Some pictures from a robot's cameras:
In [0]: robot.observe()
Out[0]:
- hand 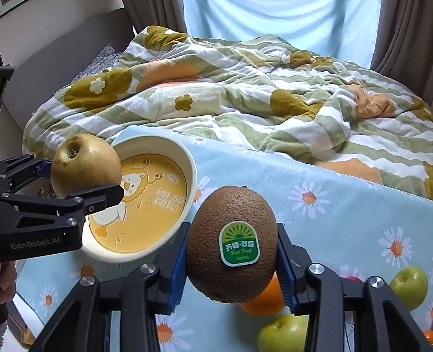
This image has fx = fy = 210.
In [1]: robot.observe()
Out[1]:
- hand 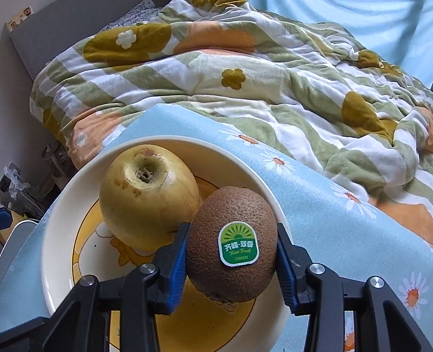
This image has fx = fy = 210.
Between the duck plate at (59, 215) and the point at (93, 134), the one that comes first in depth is the duck plate at (59, 215).
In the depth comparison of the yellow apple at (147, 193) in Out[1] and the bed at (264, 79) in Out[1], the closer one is the yellow apple.
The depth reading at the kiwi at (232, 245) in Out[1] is 90mm.
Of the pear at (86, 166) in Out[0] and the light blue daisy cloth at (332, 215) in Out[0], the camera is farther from the light blue daisy cloth.
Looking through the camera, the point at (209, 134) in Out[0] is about 552mm away.
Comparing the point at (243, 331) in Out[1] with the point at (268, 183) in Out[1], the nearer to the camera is the point at (243, 331) in Out[1].
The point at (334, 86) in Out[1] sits 452mm from the camera.
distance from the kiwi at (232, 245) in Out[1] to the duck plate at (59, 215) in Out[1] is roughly 158mm
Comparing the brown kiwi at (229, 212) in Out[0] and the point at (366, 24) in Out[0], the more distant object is the point at (366, 24) in Out[0].
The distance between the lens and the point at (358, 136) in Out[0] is 564mm.
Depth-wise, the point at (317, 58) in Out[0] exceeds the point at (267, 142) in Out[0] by 375mm.
